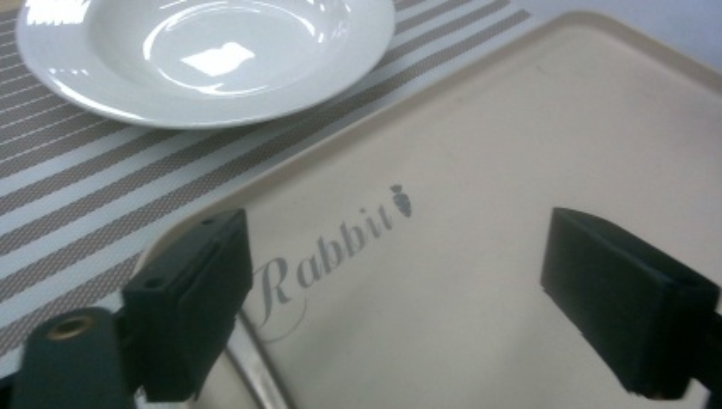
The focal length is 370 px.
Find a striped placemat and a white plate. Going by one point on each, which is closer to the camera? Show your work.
Striped placemat: at (106, 179), depth ≈ 18.5 cm
White plate: at (186, 63), depth ≈ 23.2 cm
Depths: 18.5 < 23.2
Closer to the camera: striped placemat
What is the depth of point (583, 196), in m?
0.204
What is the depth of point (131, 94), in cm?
18.3
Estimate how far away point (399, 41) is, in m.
0.270
